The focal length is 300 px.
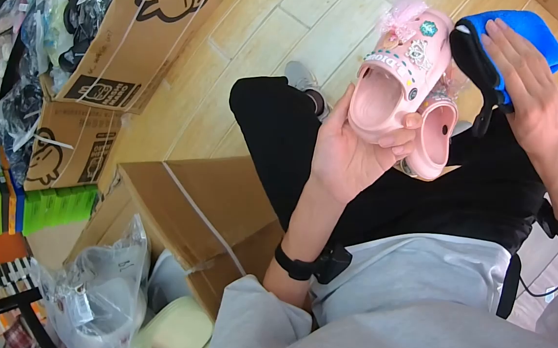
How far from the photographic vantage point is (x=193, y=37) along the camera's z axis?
132.5cm

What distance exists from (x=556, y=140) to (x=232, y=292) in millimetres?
473

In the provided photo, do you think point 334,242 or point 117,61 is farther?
point 117,61

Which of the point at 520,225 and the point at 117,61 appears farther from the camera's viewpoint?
the point at 117,61

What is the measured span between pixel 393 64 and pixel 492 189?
1.286 ft

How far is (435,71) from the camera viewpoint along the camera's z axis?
26.3 centimetres

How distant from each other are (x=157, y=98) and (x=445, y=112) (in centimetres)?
140.4

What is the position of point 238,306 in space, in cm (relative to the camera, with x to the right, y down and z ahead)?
(-5.9, 17.2, 36.4)

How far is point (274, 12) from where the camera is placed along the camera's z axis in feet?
3.92

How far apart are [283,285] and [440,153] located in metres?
0.29

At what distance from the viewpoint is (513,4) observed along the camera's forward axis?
0.79 meters

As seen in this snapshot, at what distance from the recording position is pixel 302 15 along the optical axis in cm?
113.6

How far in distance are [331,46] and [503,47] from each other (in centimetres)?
92.8

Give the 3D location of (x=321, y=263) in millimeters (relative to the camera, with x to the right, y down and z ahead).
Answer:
(58, 131, 422)

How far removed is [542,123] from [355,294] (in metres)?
0.35

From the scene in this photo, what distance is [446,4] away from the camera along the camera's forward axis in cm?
89.9

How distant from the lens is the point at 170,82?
1.41 meters

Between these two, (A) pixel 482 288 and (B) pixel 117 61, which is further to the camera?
(B) pixel 117 61

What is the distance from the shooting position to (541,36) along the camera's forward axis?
213mm

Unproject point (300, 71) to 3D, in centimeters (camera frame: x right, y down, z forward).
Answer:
(7.4, -38.6, 108.1)

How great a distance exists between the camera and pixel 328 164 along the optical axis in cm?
33.9
